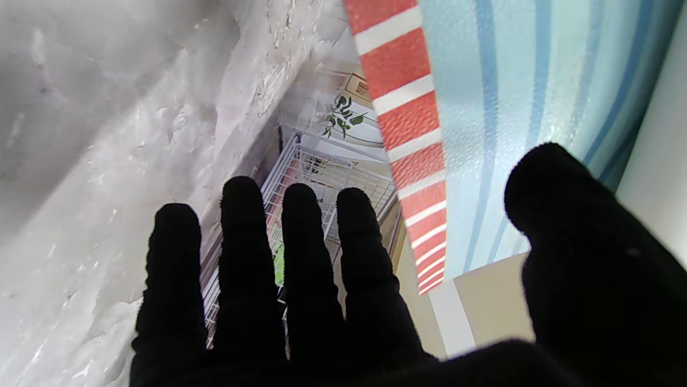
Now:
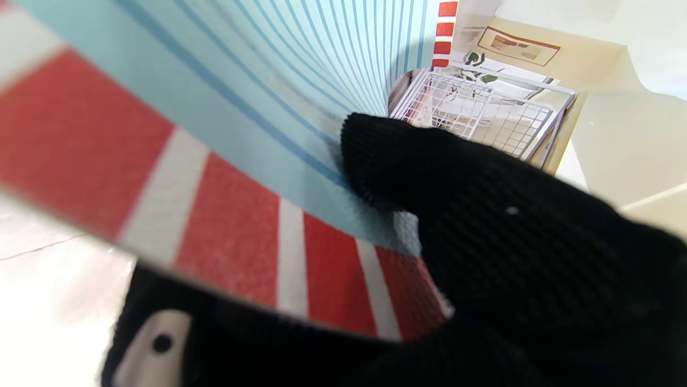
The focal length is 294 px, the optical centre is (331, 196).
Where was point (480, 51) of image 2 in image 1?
[347, 95]
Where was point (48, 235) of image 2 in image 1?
out of view
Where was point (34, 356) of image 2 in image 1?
out of view
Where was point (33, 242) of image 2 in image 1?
out of view
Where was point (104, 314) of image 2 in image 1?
out of view
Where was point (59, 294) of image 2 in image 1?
out of view
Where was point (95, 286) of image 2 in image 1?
out of view
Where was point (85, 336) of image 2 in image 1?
out of view
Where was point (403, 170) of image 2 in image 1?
out of view
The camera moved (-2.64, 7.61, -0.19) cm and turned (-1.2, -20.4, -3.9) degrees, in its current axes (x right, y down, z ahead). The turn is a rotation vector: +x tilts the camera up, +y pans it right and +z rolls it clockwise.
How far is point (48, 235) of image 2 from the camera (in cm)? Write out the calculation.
In image 1: out of view, so can't triangulate
Estimated depth ~ 11.6 cm
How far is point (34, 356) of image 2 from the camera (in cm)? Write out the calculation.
In image 1: out of view, so can't triangulate
Estimated depth ~ 13.1 cm
